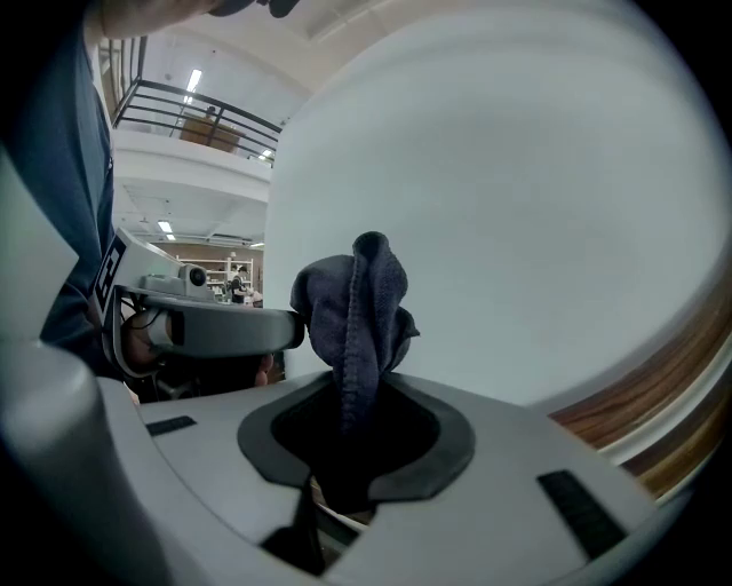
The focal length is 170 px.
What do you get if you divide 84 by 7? Dividing 84 by 7 gives 12.
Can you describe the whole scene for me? A dark, bunched-up piece of fabric stands up in front of a large pale wall, just beyond the grey and black parts of a gripper. On the left, part of a person in dark clothing is close to the camera beside another grey device. Behind them is a bright indoor space with shelves, ceiling lights and an upper level with a railing.
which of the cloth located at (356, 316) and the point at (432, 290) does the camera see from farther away point at (432, 290)
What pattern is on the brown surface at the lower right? Wood-like grain streaks
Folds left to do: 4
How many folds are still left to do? 4 folds
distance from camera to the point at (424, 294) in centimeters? 29.3
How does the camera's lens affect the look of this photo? The view is strongly curved like a fisheye shot, with dark corners around the edges.
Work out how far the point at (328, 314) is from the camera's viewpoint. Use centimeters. 9.3
